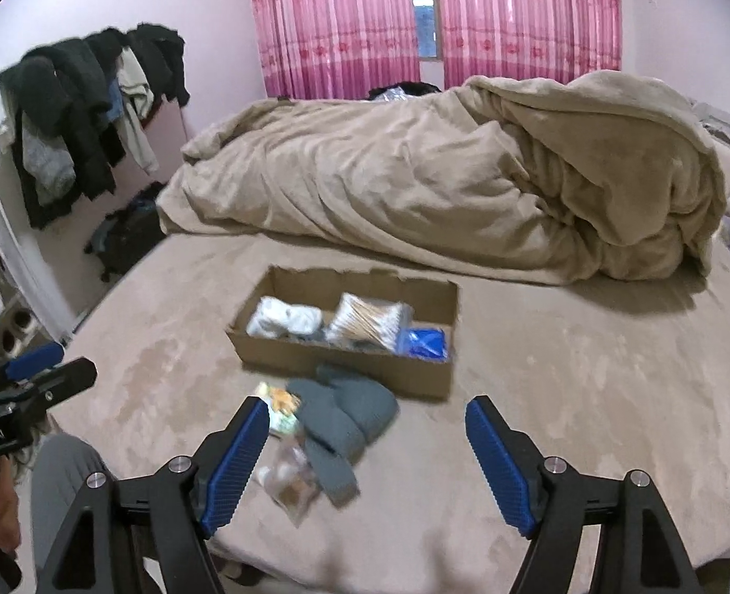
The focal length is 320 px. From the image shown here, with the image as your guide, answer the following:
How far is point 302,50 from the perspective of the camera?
2135 mm

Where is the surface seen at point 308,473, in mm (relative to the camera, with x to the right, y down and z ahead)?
(-49, 152, 243)

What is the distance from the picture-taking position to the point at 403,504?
0.817 feet

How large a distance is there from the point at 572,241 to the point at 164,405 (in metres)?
0.662

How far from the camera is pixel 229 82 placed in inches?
78.86

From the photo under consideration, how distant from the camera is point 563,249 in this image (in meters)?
0.454

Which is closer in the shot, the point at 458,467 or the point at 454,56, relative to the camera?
the point at 458,467

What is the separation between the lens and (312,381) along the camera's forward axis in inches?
12.97

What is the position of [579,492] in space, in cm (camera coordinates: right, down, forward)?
(5.5, 4.9, 5.6)

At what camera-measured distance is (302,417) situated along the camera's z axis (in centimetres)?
25.7

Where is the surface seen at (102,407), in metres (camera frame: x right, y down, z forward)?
(-0.391, 0.156, 0.334)

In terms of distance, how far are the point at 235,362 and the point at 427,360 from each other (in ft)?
0.814

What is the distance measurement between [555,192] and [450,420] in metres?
0.389

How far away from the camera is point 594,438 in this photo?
0.854 ft

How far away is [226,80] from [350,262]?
2.462 m

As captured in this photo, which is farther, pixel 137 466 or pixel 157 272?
pixel 157 272

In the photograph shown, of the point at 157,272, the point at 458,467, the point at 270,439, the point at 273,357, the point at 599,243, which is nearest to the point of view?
the point at 458,467

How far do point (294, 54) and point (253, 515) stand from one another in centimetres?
306.5

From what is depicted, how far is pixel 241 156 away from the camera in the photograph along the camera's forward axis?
600mm

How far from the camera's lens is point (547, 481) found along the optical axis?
0.210ft

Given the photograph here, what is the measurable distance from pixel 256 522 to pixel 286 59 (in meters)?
3.089

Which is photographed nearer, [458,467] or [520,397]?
[458,467]

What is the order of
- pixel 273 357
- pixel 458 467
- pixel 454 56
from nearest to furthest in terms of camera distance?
pixel 458 467
pixel 273 357
pixel 454 56
